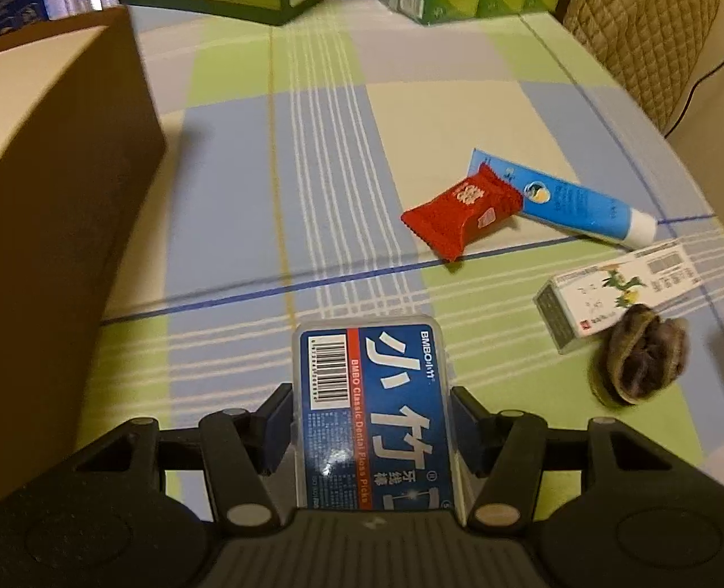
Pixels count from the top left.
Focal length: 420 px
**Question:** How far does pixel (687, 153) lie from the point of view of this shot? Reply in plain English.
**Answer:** Pixel (687, 153) is at a depth of 687 millimeters.

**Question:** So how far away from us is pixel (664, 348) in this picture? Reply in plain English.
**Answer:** The range from the camera to pixel (664, 348) is 170 millimeters.

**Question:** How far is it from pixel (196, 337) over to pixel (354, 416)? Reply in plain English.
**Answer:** Pixel (196, 337) and pixel (354, 416) sit about 116 millimeters from each other.

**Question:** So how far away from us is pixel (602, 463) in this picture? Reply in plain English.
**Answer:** The distance from the camera to pixel (602, 463) comes out to 67 millimeters.

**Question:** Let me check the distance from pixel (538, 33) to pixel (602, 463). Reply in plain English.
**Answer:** In the real scene, pixel (538, 33) and pixel (602, 463) are separated by 500 millimeters, point to point.

